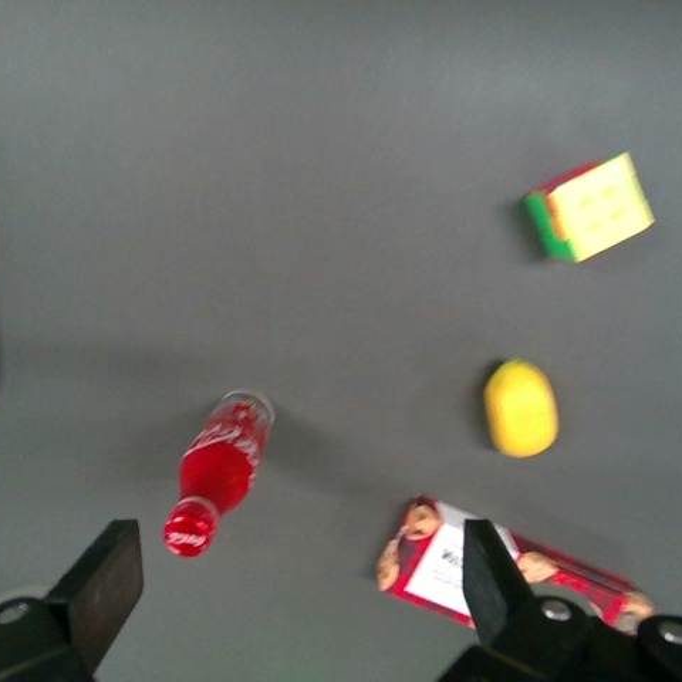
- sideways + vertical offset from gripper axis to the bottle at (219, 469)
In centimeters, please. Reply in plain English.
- To center the bottle at (219, 469) on the tool axis, the gripper moves 6.5 centimeters to the left and 5.8 centimeters down.
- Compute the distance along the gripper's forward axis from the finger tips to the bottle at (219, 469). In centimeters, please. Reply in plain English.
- The forward distance from the fingertips along the tool axis to the bottle at (219, 469) is 20.3 centimeters.
